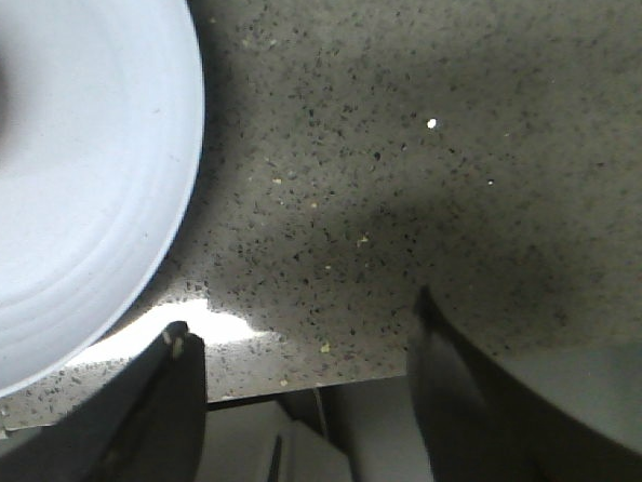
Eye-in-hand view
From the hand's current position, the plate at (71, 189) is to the left.
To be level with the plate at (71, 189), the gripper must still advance 11.7 cm.
